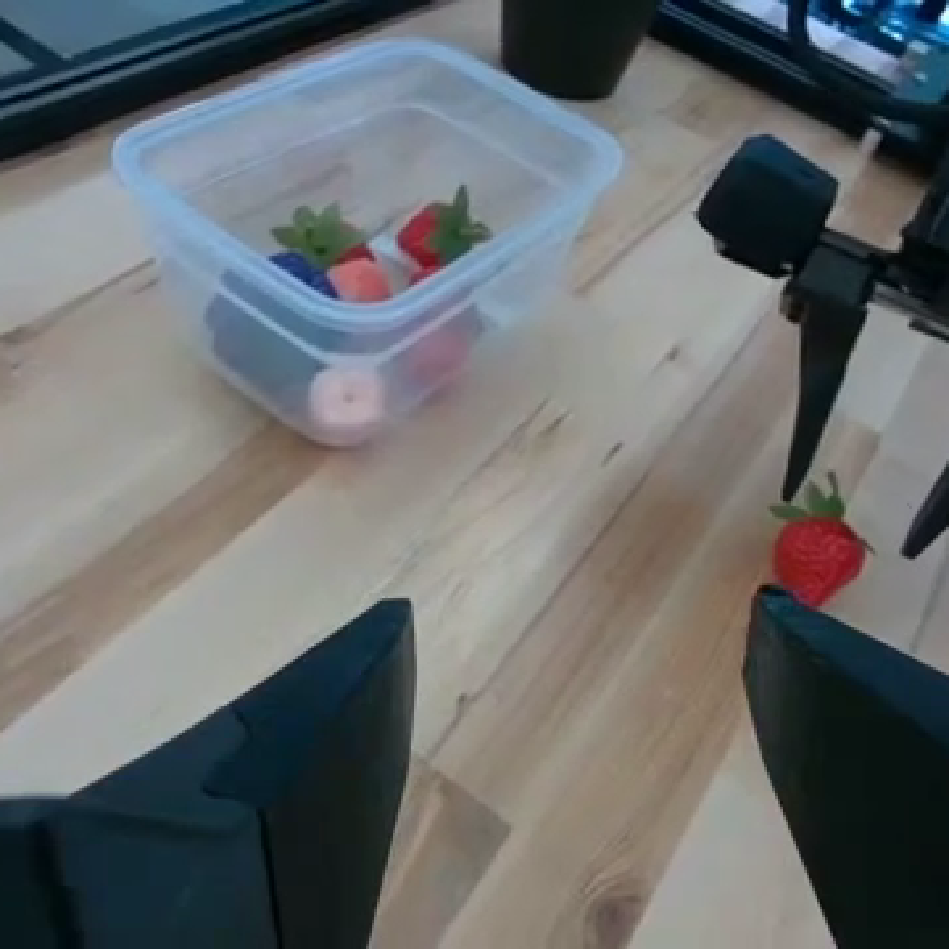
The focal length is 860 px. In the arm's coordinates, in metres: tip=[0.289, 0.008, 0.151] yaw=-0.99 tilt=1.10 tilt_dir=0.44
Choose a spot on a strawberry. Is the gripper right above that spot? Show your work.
Strawberry: pixel (823, 552)
Spot straight below the gripper: (378, 945)
Offset right in the picture: about 0.146 m
Offset up in the picture: about 0.133 m
Picture right, in the arm's axes = (cos(yaw), sin(yaw)) = (cos(-0.99), sin(-0.99)) = (0.549, -0.836)
Picture up, in the arm's axes = (-sin(yaw), cos(yaw)) = (0.836, 0.549)
Move = offset right * picture right + offset up * picture up = 0.146 * (0.549, -0.836) + 0.133 * (0.836, 0.549) = (0.191, -0.049) m
Target = tip + move = (0.289, 0.008) + (0.191, -0.049) = (0.480, -0.041) m
Length of the move = sqrt(0.191^2 + (-0.049)^2) = 0.197 m
Lined up (within 0.02 m)? 0.197 >= 0.02, so no
